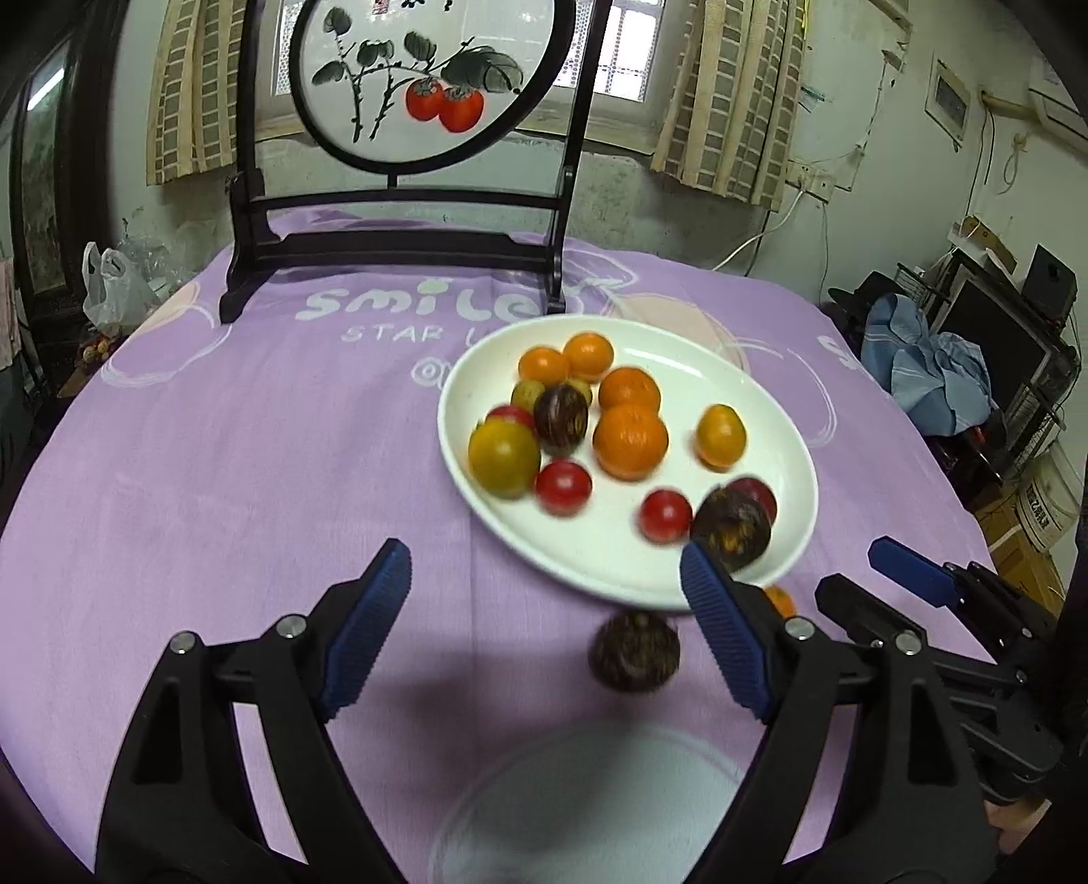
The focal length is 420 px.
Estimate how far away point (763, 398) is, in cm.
30.7
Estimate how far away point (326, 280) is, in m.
0.394
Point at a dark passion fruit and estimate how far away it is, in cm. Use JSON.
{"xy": [731, 523], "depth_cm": 19.3}
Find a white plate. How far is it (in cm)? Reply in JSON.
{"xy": [595, 551], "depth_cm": 21.8}
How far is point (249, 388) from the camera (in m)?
0.260
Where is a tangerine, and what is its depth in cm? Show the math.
Position in the image: (629, 437)
Opposite edges: (616, 478), (643, 407)
Size in pixels = √((643 − 616)² + (478 − 407)²) = 76 px
Actual size ≈ 4.5 cm
Distance = focal length × actual size ÷ size in pixels = 420 × 4.5 ÷ 76 = 24.9 cm
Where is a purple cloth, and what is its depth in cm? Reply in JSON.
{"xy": [232, 470], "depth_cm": 21.0}
